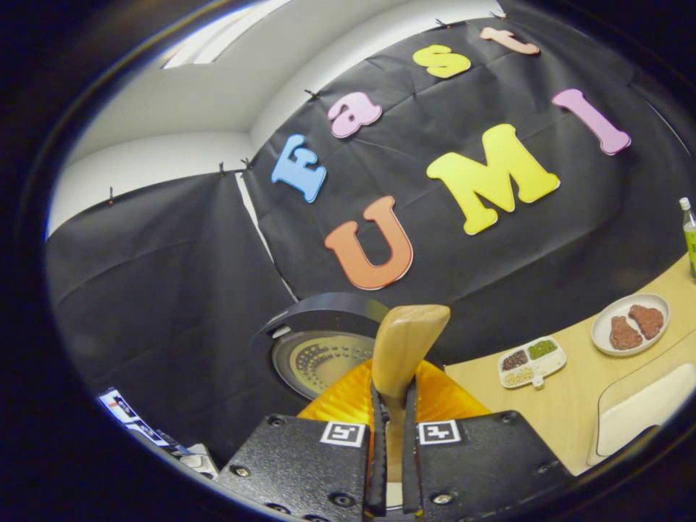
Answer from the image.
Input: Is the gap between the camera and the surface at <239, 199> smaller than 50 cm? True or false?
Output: False.
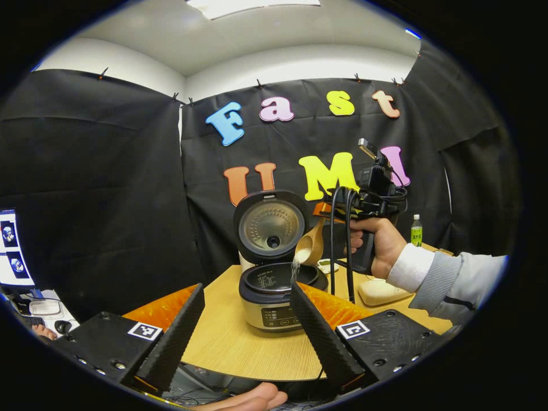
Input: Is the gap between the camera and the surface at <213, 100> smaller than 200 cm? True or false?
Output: True.
